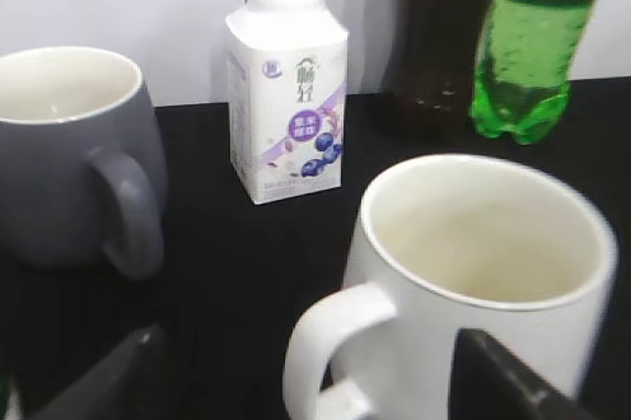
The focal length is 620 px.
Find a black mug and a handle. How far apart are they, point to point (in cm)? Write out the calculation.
Black mug: at (65, 143), depth ≈ 25.9 cm
Handle: at (127, 197), depth ≈ 25.2 cm
Difference in the image plane ≈ 3.5 cm
Depth difference = 25.9 − 25.2 = 0.7 cm
Straight-line distance = √(difference in the image plane² + depth difference²) = √(3.5² + 0.7²) = 3.6 cm
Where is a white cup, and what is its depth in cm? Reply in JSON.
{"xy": [523, 267], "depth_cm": 22.2}
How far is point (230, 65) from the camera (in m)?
0.34
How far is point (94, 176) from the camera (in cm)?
26.3
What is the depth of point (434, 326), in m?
0.18
